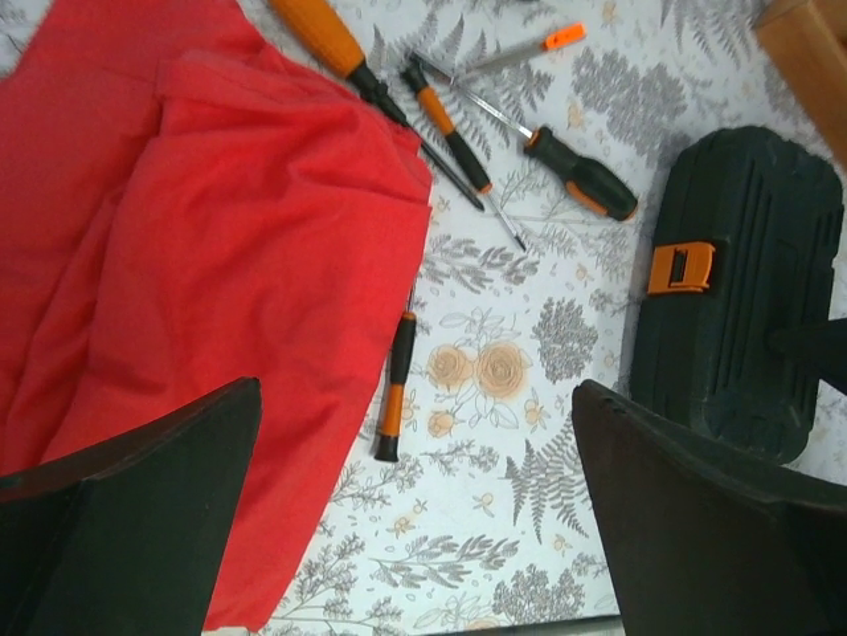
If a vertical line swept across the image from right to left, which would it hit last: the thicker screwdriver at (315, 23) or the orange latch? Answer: the thicker screwdriver
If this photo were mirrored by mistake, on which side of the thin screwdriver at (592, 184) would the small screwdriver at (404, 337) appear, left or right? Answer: right
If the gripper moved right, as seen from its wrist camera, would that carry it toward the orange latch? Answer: yes
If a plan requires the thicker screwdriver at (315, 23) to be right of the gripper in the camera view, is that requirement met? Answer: no
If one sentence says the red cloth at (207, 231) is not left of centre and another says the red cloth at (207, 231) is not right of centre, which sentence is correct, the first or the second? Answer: the second
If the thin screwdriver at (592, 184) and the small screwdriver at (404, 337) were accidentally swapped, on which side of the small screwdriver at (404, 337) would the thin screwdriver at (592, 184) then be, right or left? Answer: left
